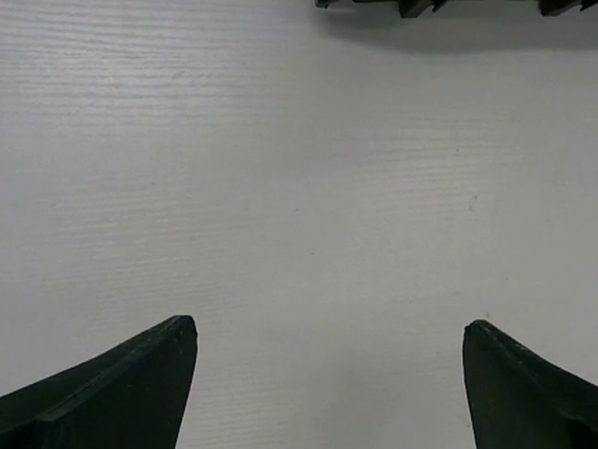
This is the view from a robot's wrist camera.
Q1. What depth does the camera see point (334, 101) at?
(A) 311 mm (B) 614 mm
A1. A

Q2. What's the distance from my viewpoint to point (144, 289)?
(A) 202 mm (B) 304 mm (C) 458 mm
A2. B

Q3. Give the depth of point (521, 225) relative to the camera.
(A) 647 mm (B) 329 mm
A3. B

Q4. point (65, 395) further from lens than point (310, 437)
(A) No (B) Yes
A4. A

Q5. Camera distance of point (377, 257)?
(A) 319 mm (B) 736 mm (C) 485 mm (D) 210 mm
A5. A

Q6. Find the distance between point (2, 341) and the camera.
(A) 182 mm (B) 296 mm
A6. B

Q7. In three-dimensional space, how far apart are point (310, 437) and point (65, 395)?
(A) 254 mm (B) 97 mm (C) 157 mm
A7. A

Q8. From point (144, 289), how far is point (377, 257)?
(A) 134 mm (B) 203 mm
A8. A

